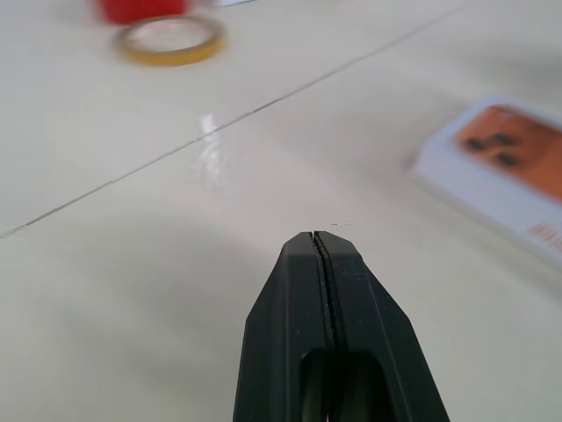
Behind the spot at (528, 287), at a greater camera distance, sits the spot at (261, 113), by 10 centimetres.
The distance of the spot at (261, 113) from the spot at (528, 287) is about 21 centimetres.
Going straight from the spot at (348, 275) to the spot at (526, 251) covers 17 centimetres.
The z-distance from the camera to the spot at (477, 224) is 20 centimetres.
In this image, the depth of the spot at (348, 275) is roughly 7 centimetres.
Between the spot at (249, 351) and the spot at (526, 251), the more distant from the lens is the spot at (526, 251).
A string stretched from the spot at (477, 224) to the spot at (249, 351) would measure 19 centimetres.
